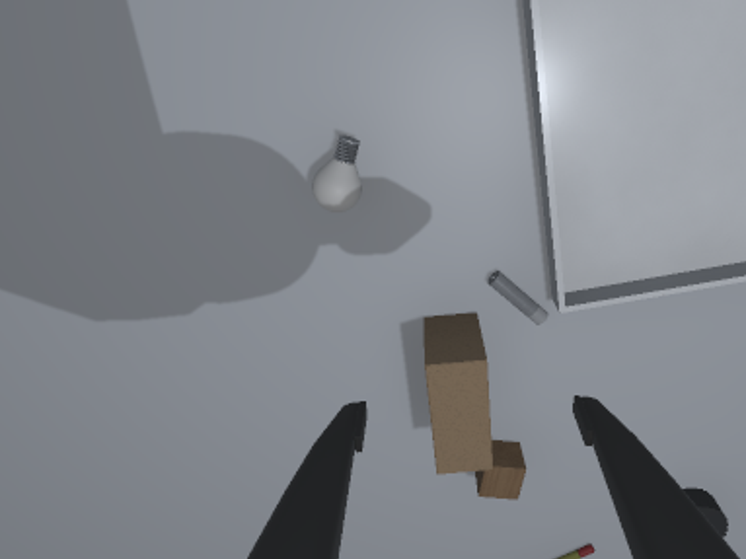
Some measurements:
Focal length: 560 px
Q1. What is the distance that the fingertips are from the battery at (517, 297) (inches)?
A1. Distance is 7.3 inches.

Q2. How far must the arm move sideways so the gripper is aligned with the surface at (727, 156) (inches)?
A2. It's 6.2 inches right.

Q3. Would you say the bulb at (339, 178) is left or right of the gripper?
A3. The bulb at (339, 178)? left.

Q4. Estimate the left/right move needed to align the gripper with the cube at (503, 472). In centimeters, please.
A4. 3.8 centimeters right, roughly.

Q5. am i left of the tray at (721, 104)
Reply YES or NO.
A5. YES

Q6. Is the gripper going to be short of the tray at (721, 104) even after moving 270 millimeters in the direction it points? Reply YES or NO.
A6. NO

